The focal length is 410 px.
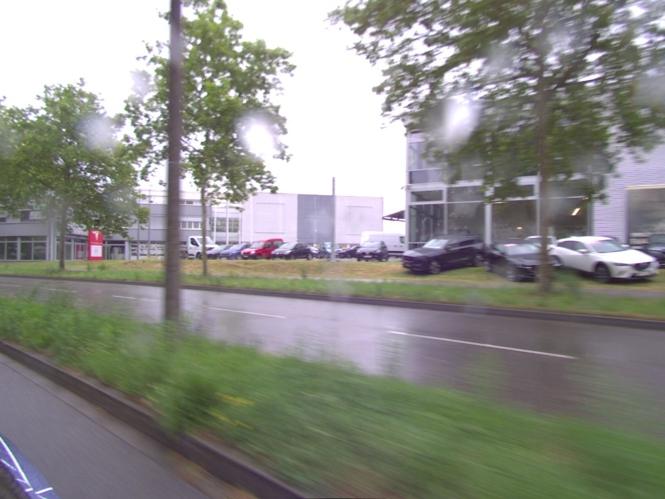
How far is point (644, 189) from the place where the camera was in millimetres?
21635

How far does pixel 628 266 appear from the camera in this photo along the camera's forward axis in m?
14.1

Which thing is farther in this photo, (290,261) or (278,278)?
(290,261)

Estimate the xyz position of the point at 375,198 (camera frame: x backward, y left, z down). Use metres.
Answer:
(-67.58, -6.95, -8.03)

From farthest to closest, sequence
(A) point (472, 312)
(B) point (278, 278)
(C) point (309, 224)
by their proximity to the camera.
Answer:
(C) point (309, 224)
(B) point (278, 278)
(A) point (472, 312)

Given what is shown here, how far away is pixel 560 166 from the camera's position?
1442 cm

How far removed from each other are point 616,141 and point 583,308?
700cm

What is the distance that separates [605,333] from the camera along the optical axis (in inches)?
318

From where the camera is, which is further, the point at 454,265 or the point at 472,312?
the point at 454,265

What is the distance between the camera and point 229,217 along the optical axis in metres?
66.0

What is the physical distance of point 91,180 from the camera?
2681 cm

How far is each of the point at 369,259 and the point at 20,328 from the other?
21388 mm

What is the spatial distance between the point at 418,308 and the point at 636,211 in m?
18.1

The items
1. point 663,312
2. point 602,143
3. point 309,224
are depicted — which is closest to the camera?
point 663,312

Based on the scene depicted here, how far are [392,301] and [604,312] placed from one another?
15.9ft

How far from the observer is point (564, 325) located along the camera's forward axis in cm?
835

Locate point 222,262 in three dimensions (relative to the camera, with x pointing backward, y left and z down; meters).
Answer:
(-30.23, 8.01, 0.93)

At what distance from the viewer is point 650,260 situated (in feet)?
46.6

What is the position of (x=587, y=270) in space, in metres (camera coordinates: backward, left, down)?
(-15.68, -9.76, 0.77)

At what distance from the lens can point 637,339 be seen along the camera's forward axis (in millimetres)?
7824

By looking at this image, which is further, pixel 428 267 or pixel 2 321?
pixel 428 267

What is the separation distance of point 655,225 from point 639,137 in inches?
553

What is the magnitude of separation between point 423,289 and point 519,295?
297cm
